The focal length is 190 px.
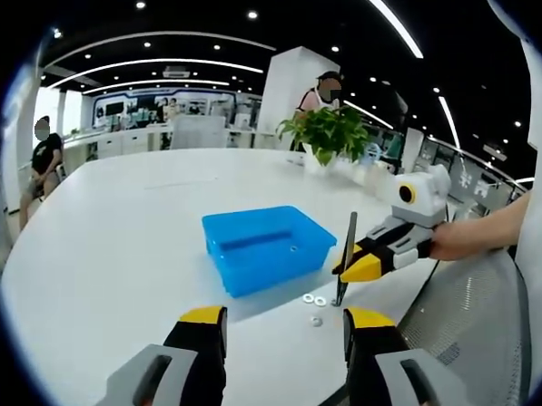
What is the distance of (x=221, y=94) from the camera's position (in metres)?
4.05

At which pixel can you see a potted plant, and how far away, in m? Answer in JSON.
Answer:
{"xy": [328, 135], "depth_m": 0.634}

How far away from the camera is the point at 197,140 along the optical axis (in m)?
1.57

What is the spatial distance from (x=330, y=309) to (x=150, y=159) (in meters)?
0.90

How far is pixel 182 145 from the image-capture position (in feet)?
4.87

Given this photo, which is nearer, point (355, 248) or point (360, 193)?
point (355, 248)

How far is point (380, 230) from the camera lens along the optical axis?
0.23 meters

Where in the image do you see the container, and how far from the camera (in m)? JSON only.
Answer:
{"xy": [268, 243], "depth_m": 0.322}

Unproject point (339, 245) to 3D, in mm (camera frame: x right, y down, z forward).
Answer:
(132, 82, 349)

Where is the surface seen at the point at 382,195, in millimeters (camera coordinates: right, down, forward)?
(493, -41, 747)

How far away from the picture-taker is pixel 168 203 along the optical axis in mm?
401

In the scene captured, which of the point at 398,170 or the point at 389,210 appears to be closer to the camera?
the point at 389,210

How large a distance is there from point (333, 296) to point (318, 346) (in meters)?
0.08

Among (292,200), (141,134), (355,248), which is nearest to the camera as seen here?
(355,248)

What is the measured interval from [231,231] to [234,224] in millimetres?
13

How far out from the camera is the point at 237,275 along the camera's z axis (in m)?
0.19

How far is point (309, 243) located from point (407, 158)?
5.95m

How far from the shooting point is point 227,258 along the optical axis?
271 mm

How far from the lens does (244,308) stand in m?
0.20
